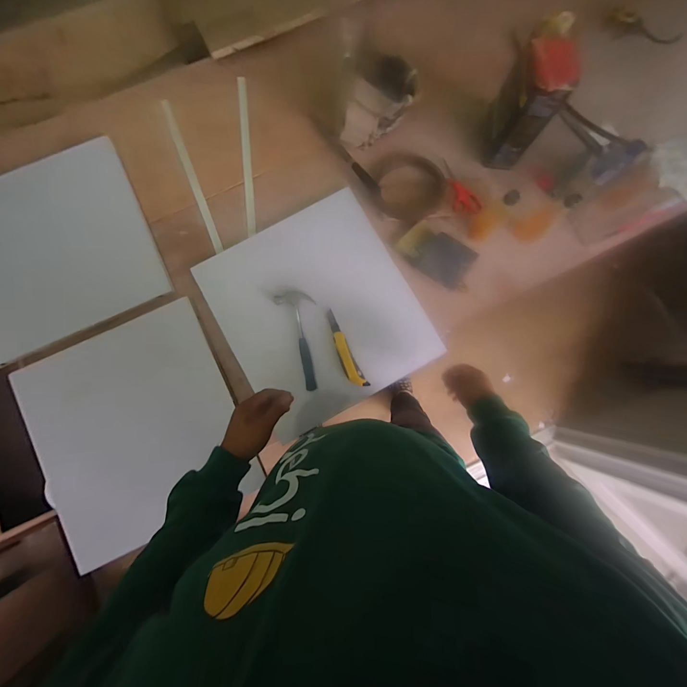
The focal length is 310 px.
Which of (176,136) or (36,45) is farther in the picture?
(36,45)

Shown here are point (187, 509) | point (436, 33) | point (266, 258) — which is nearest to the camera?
point (187, 509)

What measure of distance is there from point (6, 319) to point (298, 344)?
78.9cm

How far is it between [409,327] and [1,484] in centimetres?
143.2

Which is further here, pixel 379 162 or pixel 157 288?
pixel 157 288

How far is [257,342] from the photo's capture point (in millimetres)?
766

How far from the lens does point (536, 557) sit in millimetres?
248

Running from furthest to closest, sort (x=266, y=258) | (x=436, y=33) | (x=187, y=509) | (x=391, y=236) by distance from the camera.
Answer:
(x=436, y=33) > (x=391, y=236) > (x=266, y=258) > (x=187, y=509)

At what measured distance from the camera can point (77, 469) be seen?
0.762 m

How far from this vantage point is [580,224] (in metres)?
0.811

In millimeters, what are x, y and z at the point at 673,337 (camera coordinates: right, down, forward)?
(1130, -22, 1068)

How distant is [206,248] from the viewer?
2.653ft

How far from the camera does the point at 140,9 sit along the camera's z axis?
116.3 centimetres

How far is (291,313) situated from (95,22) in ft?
4.672

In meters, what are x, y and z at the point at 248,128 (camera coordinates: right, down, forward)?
(-0.259, -0.589, 0.853)

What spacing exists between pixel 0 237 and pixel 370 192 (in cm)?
96.0

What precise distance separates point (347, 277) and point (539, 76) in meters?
0.555

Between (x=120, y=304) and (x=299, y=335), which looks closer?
(x=299, y=335)

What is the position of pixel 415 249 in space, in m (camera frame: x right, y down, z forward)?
(0.185, -0.244, 0.806)

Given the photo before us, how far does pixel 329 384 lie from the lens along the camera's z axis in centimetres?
78.6

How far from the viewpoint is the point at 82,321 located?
3.186ft

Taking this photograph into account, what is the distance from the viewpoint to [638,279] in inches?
50.38

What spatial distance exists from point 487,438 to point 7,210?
1.243 meters
